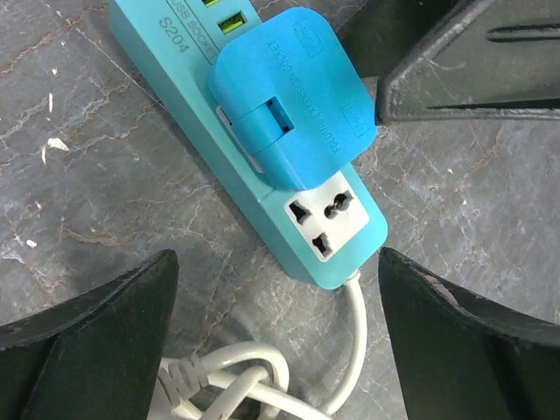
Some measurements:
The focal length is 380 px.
**Question:** If this photo were rotated 180 degrees, would the teal power strip end up right of centre?
[A] no [B] yes
**Answer:** B

**Question:** If a crop mistakenly cut the teal power strip out of the photo, which half was kept, left or right?
[A] right [B] left
**Answer:** A

